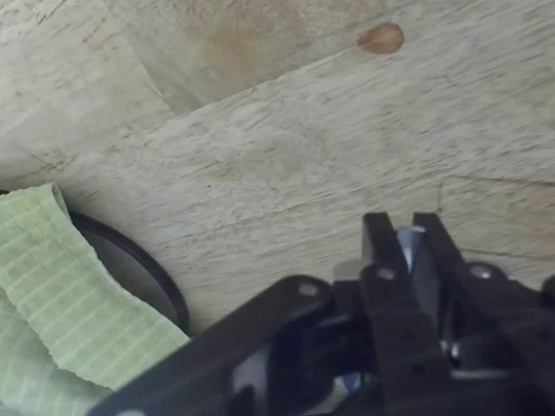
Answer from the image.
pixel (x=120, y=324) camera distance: 0.33 m
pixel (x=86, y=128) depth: 0.28 m
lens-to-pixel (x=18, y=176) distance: 0.32 m
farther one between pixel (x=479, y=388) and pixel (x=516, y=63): pixel (x=516, y=63)
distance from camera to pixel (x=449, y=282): 0.13 m
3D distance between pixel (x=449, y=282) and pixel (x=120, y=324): 0.24 m
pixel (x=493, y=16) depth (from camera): 0.19 m
